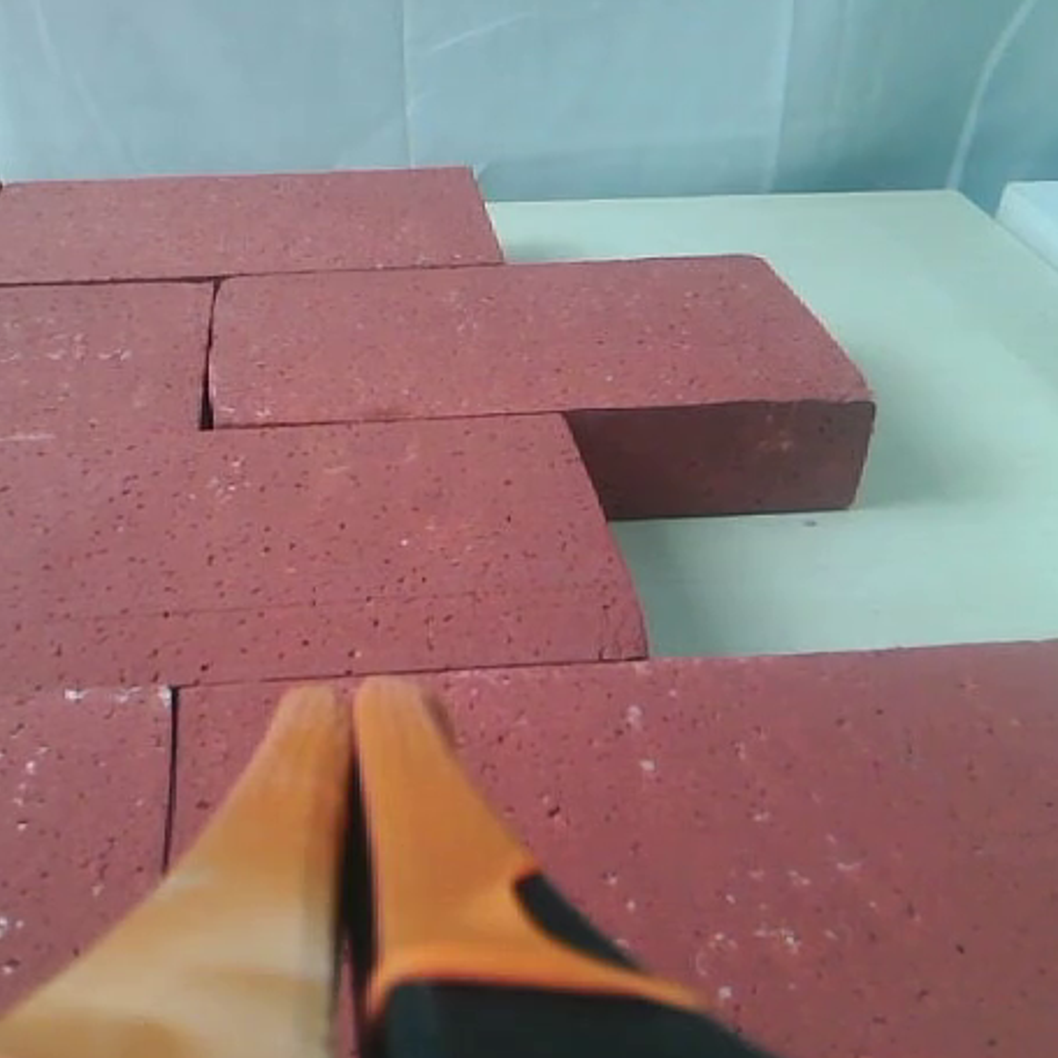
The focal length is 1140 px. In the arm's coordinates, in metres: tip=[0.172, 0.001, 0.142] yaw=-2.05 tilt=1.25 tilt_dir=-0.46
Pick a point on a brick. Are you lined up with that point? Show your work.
Brick: pixel (741, 813)
Where the gripper would land, going straight down: below the image
Offset right in the image ≈ 0.081 m
Offset up in the image ≈ 0.077 m
Image right, in the arm's axes = (cos(yaw), sin(yaw)) = (cos(-2.05), sin(-2.05)) = (-0.461, -0.887)
Image up, in the arm's axes = (-sin(yaw), cos(yaw)) = (0.887, -0.461)
Move = offset right × image right + offset up × image up = 0.081 × (-0.461, -0.887) + 0.077 × (0.887, -0.461) = (0.031, -0.107) m
New position = tip + move = (0.172, 0.001) + (0.031, -0.107) = (0.203, -0.106) m
Distance to move = √(0.031² + (-0.107)²) = 0.111 m
Lined up (within 0.02 m)? 0.111 ≥ 0.02, so no
